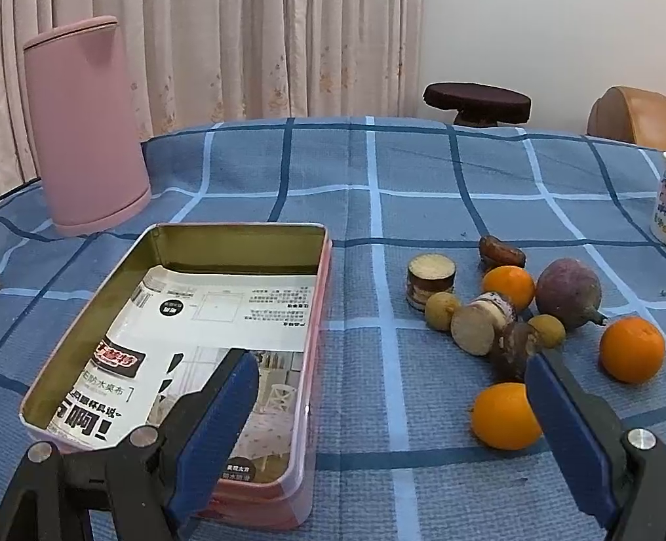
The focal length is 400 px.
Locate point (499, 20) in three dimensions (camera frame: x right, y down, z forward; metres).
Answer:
(1.013, -1.587, 2.035)

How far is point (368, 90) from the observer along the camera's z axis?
2.06 meters

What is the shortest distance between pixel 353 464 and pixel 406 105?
8.357 feet

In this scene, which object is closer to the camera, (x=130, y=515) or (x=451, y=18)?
(x=130, y=515)

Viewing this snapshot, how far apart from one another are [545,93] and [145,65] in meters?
2.31

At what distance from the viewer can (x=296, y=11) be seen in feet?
4.43

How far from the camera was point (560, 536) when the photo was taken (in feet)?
0.45

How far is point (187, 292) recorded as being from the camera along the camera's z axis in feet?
1.00

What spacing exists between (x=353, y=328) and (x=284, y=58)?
4.545 feet

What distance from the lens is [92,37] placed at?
300 mm

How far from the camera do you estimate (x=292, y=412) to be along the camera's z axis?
0.21 meters

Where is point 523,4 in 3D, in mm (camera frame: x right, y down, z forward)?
(1139, -1668, 1905)

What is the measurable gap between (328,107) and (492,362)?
69.92 inches

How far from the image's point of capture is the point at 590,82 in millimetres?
1956

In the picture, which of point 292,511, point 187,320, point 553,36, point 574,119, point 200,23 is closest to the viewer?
point 292,511

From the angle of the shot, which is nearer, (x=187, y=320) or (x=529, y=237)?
(x=187, y=320)

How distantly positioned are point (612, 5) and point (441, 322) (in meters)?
2.66

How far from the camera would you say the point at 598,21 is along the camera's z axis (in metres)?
1.72

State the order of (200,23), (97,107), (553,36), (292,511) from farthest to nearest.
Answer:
(553,36) → (200,23) → (97,107) → (292,511)

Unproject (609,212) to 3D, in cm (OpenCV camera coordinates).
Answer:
(32.8, -6.6, 39.6)

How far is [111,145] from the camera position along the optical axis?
1.231 feet

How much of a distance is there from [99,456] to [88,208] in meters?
0.39

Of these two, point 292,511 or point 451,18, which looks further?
point 451,18
